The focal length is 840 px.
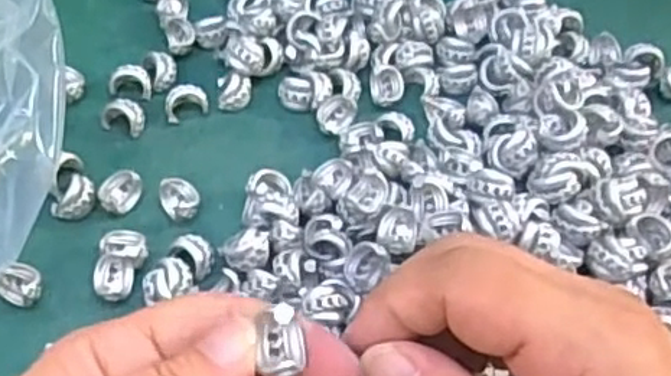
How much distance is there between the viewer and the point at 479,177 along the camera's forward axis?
0.322 metres

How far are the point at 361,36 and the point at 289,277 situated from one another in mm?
121

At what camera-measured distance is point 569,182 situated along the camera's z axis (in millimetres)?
314

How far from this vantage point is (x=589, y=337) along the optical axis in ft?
0.627

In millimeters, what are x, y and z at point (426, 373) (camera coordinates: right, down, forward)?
(22, 45, 209)

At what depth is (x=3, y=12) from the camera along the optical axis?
10.22 inches

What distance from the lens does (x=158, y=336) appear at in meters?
0.212

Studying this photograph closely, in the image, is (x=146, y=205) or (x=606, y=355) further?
(x=146, y=205)

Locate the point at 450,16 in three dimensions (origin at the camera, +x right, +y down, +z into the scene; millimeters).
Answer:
(51, -77, 379)

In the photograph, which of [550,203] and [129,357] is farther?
[550,203]

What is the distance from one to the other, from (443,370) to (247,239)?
0.116m

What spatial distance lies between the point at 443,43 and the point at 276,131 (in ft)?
0.283

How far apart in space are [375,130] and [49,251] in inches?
5.33

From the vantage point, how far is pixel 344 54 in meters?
0.363

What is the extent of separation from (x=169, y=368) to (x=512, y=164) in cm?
17.6

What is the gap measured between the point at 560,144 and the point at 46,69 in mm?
189

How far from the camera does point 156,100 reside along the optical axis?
0.355 m

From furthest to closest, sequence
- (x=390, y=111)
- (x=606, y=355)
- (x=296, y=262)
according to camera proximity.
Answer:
(x=390, y=111) > (x=296, y=262) > (x=606, y=355)

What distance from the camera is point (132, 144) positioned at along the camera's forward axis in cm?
34.7

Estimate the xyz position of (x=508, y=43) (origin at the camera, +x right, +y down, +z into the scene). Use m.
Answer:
(0.074, -0.062, 0.364)

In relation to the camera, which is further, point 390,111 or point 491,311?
point 390,111

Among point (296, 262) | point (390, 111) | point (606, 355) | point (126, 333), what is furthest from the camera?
point (390, 111)

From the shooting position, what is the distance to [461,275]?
7.95 inches
